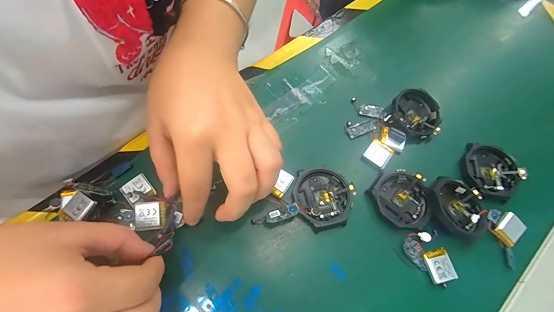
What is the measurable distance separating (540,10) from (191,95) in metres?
0.459

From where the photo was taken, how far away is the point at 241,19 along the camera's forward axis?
236mm

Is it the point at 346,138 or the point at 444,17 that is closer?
the point at 346,138

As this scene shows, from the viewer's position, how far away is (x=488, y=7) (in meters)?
0.366

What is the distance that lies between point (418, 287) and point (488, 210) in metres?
0.092

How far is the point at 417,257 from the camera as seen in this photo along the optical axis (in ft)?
0.725

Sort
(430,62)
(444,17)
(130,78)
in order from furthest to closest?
(430,62), (444,17), (130,78)

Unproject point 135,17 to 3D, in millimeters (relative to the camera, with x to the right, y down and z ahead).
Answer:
(-92, -89, 179)

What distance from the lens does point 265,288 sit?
210 millimetres

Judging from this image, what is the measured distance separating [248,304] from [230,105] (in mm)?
145

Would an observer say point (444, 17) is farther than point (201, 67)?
Yes

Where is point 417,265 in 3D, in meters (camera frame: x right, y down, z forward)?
(0.112, 0.088, 0.221)

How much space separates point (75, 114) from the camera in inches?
7.42

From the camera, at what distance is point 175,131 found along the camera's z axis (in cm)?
17.5

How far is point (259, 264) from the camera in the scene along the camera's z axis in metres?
0.218

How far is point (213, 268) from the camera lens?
0.212 meters

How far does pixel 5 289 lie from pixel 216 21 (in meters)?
0.205

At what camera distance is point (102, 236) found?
17.4cm

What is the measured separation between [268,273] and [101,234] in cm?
11.9

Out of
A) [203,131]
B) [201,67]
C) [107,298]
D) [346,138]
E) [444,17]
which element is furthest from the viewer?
[444,17]

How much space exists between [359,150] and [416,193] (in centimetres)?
6.1

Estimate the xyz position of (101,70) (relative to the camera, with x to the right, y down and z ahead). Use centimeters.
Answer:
(-12.2, -5.9, 19.2)

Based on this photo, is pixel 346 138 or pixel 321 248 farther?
pixel 346 138
